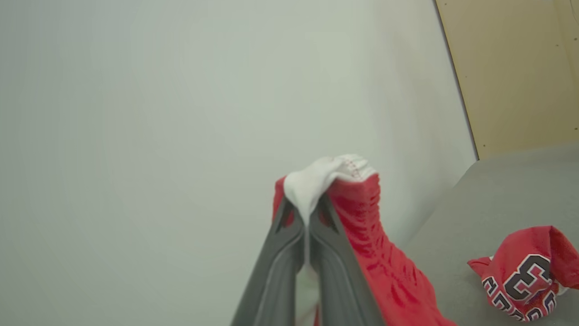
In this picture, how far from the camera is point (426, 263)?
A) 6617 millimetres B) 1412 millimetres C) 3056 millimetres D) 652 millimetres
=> D) 652 millimetres
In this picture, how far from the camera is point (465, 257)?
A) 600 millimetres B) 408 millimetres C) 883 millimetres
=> A) 600 millimetres
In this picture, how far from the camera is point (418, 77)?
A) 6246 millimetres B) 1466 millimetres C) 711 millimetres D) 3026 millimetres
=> B) 1466 millimetres
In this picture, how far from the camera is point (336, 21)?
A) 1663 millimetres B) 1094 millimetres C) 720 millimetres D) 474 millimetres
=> B) 1094 millimetres
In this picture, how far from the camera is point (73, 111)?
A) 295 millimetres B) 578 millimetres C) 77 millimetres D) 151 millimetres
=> B) 578 millimetres
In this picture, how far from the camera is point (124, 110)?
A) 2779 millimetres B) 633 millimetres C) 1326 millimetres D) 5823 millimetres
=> B) 633 millimetres
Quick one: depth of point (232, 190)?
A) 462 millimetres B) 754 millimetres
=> B) 754 millimetres
